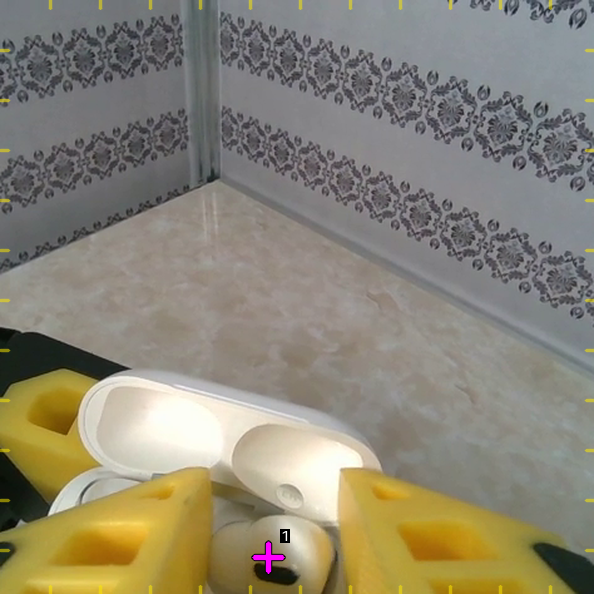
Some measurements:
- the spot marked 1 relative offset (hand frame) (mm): left: 1, down: 2, back: 12
